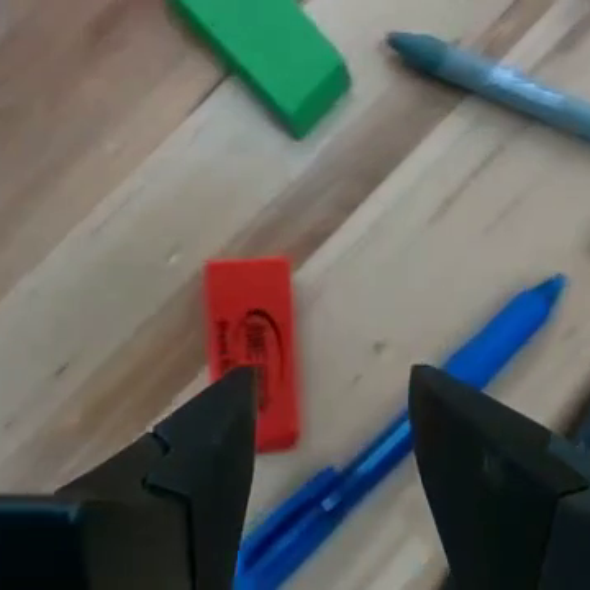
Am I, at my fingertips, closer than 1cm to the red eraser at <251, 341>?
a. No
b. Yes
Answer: a
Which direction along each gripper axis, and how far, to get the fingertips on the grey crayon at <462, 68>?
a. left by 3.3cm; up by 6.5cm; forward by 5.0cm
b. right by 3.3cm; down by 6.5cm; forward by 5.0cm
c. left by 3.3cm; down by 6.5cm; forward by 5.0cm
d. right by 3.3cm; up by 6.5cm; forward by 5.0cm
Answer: d
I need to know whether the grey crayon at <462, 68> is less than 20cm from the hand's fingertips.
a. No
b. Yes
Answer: b
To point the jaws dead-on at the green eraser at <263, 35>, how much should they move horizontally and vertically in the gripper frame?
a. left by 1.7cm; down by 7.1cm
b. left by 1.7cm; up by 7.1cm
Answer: b
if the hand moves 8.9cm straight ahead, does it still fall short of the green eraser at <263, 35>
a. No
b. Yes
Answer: a
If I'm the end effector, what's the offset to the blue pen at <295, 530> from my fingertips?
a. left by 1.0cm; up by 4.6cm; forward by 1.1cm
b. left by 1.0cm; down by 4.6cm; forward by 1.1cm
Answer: b
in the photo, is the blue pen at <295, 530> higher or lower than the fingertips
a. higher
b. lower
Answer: b
